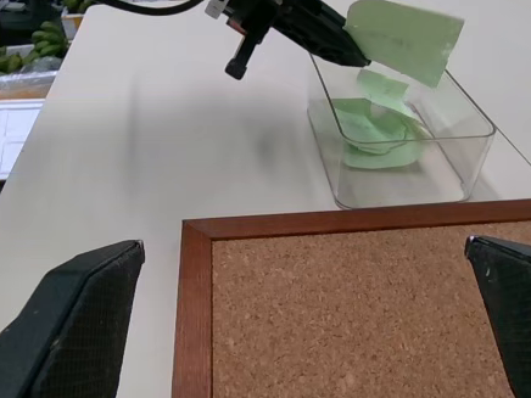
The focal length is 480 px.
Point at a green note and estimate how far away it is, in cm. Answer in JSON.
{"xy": [408, 39], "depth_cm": 31.7}
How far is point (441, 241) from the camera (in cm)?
28.0
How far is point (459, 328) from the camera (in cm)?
23.5
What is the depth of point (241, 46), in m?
0.331
